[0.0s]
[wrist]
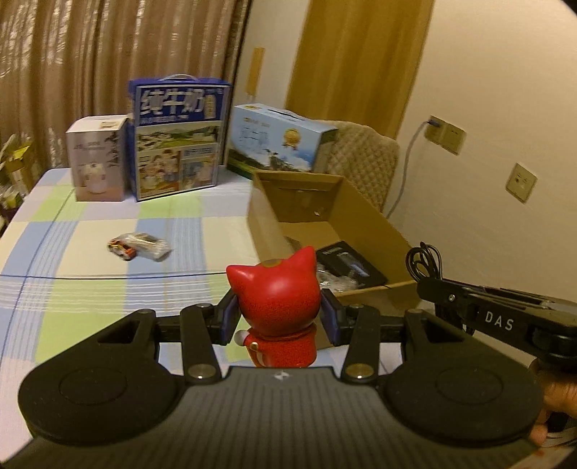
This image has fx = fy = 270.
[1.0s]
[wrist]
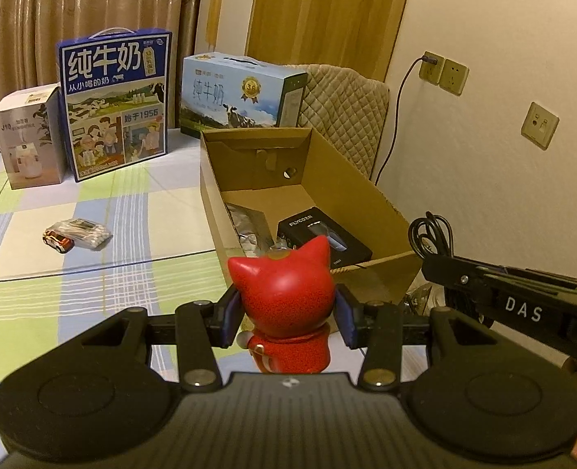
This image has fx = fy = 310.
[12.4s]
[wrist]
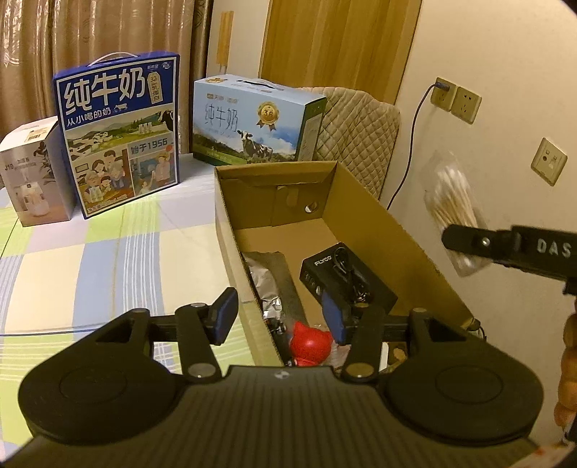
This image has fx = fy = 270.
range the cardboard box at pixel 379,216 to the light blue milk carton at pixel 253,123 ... 316 millimeters
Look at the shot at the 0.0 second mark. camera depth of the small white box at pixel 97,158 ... 485 millimeters
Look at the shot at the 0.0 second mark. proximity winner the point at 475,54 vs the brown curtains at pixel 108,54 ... The point at 475,54
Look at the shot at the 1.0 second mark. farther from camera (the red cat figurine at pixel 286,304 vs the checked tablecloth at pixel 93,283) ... The checked tablecloth
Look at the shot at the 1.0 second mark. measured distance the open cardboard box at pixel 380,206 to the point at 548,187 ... 506 millimeters
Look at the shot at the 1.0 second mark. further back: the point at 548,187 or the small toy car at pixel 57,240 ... The point at 548,187
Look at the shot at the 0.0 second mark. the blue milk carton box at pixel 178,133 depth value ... 553 millimeters
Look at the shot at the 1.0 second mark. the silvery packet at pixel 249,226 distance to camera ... 428 millimeters
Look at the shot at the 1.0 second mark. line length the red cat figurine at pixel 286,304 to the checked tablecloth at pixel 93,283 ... 365 millimeters
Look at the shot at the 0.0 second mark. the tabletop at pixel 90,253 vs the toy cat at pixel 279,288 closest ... The toy cat
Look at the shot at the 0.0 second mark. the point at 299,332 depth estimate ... 133 millimeters
